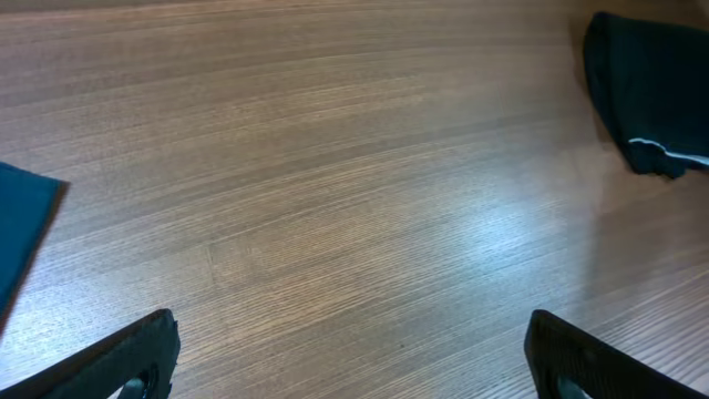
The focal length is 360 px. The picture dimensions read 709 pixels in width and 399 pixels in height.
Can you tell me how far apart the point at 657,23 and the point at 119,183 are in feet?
2.487

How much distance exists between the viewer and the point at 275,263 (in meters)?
0.355

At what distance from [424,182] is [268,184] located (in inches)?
7.02

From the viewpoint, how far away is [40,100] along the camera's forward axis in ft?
1.125

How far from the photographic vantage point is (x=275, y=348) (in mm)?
334

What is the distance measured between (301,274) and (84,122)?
0.850 feet

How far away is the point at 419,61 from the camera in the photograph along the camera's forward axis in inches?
18.58

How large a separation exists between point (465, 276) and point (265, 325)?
0.221 meters

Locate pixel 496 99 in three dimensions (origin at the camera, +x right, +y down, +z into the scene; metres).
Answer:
(0.193, -0.138, 0.488)

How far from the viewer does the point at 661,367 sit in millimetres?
435

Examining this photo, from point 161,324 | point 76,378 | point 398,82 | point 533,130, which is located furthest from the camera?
point 533,130

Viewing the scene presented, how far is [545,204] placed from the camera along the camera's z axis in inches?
18.04

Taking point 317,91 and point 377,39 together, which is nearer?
point 317,91

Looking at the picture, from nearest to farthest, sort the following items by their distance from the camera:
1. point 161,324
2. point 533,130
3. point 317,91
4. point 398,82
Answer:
point 161,324 < point 317,91 < point 398,82 < point 533,130

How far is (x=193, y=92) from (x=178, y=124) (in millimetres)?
41

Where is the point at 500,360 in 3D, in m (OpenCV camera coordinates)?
(0.156, 0.173, 0.385)

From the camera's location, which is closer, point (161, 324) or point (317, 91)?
point (161, 324)

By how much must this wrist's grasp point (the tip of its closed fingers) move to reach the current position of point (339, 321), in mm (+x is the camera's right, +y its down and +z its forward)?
(-15, 86, 260)

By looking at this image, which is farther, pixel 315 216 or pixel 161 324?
pixel 315 216

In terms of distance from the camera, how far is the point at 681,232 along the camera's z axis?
0.506 metres

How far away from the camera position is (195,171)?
14.20 inches

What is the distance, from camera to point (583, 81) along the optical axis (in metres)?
0.542

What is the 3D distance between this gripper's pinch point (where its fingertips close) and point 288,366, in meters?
0.273

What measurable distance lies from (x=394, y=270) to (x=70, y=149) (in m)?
0.339

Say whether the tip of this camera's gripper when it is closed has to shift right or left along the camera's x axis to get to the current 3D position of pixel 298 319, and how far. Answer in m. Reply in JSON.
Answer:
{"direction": "left", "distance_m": 0.054}

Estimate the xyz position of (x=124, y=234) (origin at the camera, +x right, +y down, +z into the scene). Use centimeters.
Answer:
(-21.3, 3.1, 32.9)

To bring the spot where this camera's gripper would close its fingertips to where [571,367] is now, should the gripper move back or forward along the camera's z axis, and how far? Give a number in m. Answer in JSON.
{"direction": "back", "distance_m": 0.019}
